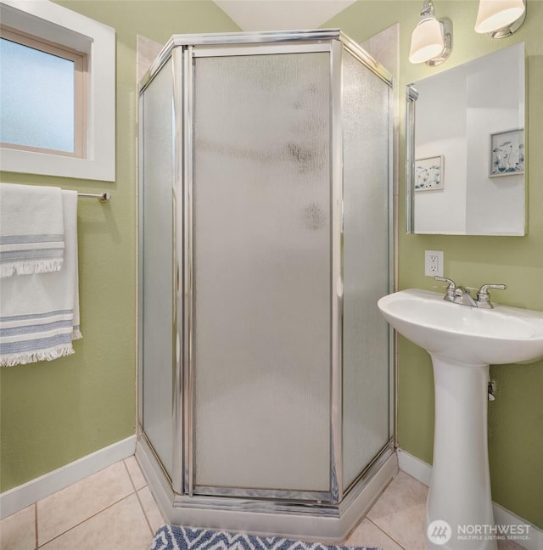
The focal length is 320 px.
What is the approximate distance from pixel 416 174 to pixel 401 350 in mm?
881

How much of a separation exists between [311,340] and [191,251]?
1.98 ft

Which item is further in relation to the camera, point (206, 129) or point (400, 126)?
point (400, 126)

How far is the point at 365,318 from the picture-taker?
146cm

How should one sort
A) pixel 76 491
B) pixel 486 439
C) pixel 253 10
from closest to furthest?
pixel 486 439, pixel 76 491, pixel 253 10

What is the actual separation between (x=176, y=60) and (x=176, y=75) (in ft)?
0.18

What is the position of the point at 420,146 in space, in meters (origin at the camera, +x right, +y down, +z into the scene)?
(0.70, -0.60, 1.49)

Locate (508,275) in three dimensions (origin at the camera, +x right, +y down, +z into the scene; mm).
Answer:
(942, 2, 1269)

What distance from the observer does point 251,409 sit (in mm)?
1318

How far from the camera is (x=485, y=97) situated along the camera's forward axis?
1281mm

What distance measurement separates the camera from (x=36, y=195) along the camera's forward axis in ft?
4.37

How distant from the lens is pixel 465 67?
1331mm

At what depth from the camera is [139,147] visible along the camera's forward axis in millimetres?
1686

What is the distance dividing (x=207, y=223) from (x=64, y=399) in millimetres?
1108

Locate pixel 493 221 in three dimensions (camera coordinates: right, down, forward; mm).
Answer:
(887, -215, 1276)

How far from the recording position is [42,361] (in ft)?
4.78

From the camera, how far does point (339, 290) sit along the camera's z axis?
1.27 metres

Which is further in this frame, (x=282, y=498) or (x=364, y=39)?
(x=364, y=39)

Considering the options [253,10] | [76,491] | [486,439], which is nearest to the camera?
[486,439]

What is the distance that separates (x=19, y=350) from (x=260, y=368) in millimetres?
996

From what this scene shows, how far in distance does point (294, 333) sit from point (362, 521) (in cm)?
87

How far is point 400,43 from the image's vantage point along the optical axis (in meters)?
1.59
